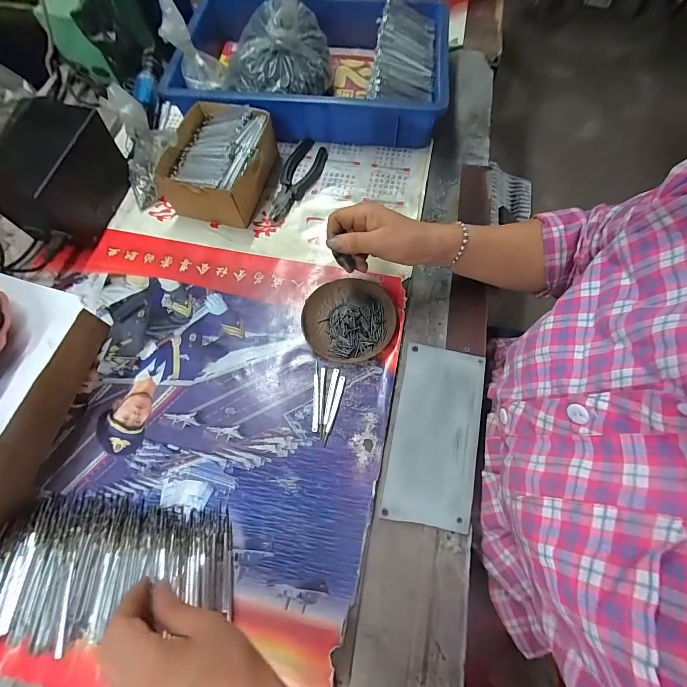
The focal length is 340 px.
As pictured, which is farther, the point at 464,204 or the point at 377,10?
the point at 377,10

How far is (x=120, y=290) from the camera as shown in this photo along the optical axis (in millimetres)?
468

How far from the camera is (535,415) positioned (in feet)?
0.91

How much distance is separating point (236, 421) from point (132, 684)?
22.7 cm

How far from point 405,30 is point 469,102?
0.16 metres

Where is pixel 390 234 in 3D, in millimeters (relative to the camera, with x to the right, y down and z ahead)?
(51, -117, 362)

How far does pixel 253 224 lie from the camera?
50.4cm

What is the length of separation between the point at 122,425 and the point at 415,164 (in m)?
0.56

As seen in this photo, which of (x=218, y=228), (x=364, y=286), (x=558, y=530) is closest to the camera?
(x=558, y=530)

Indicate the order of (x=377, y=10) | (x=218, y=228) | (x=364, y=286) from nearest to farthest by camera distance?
(x=364, y=286) < (x=218, y=228) < (x=377, y=10)

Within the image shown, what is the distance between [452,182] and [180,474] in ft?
1.83

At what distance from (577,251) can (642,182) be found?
1.69m

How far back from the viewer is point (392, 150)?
0.56 metres

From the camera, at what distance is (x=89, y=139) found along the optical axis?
46.3 cm

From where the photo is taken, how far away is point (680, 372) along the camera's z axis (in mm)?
186

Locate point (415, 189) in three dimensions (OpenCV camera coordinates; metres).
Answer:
(0.111, -0.236, 0.519)

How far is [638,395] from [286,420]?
12.72 inches

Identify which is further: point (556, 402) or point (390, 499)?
point (390, 499)

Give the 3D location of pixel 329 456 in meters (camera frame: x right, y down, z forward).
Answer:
(-0.016, 0.130, 0.384)

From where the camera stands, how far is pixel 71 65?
58.4cm

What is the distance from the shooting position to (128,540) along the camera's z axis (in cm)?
34.3

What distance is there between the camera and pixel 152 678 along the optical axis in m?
0.22

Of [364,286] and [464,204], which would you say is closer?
[364,286]
